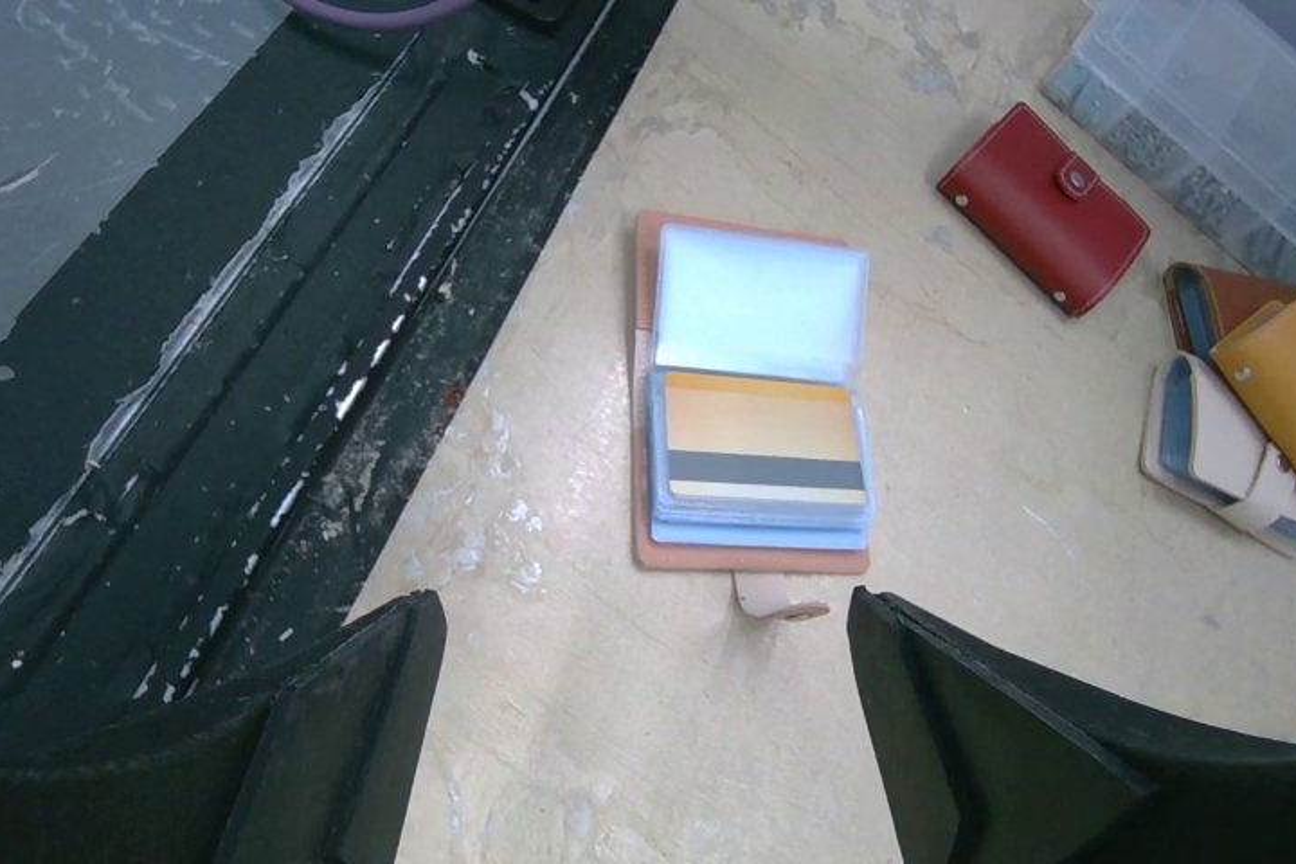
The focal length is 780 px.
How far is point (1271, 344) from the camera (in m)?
0.385
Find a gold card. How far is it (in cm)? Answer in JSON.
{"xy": [762, 432], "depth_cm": 32.5}
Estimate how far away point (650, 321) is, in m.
0.337
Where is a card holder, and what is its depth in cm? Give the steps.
Position in the image: (1021, 184)
Opposite edges: (978, 143), (1118, 280)
Apparent span = sqrt((1118 - 978)**2 + (280 - 143)**2) = 196 px
Actual span ~ 10.3 cm
Distance from the camera = focal length * actual span / apparent span = 780 * 10.3 / 196 = 41.0 cm
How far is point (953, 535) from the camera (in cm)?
35.6
